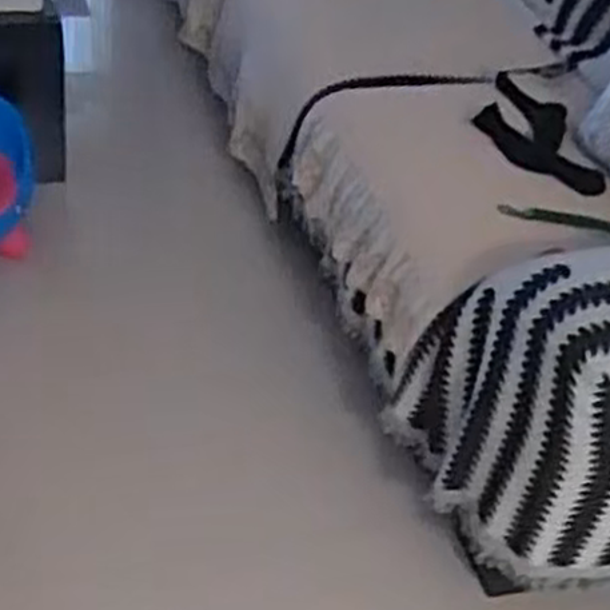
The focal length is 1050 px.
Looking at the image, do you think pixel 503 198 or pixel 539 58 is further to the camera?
pixel 539 58

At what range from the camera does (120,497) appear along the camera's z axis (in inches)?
93.71

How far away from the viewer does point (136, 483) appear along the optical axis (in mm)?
2371

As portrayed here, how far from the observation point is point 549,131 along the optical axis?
6.198ft

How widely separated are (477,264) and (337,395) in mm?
500

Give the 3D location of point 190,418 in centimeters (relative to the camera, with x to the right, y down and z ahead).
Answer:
(-26.1, 25.6, 235.0)

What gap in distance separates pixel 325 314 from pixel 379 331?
0.227 meters

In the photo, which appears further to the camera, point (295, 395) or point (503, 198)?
point (295, 395)

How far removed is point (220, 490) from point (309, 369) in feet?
1.236

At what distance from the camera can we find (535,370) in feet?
4.642

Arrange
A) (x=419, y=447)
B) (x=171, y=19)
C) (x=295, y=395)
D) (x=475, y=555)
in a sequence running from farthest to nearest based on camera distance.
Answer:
(x=171, y=19) > (x=295, y=395) > (x=419, y=447) > (x=475, y=555)

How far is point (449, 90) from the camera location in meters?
1.929

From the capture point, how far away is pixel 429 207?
185.1cm

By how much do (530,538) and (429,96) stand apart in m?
0.823

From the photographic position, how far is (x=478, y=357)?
1.558 meters

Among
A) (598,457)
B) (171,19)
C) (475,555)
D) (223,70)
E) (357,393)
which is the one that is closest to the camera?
(598,457)

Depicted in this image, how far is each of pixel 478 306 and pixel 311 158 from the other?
0.565 m

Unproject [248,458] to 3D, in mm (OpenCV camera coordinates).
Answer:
(-126, 338, 2310)

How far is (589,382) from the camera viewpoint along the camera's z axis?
1.330 m

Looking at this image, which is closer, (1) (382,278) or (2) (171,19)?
(1) (382,278)

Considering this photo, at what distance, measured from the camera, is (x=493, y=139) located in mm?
1878

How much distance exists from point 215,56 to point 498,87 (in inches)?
32.22

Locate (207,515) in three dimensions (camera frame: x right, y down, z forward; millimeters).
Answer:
(-225, 481, 2384)
